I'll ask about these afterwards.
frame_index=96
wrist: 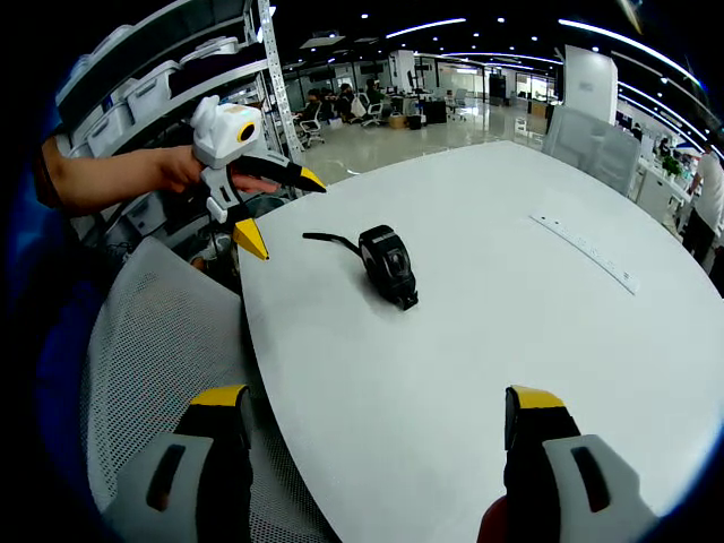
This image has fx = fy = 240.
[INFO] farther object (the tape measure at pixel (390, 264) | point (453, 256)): point (453, 256)
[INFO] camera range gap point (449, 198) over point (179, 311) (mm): 263
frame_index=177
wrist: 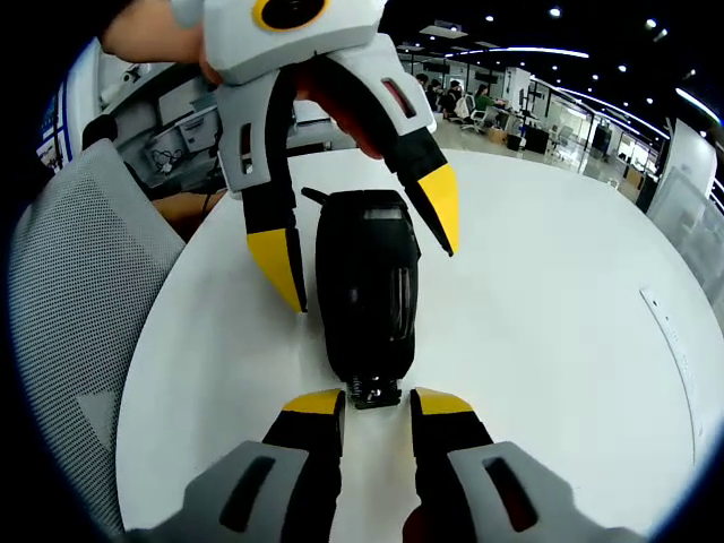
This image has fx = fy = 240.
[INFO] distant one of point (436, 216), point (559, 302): point (559, 302)
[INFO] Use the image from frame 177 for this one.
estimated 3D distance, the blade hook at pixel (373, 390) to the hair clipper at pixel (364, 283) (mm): 56
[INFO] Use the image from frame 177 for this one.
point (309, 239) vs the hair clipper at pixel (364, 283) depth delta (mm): 127
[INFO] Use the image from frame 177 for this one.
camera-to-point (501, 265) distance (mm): 197
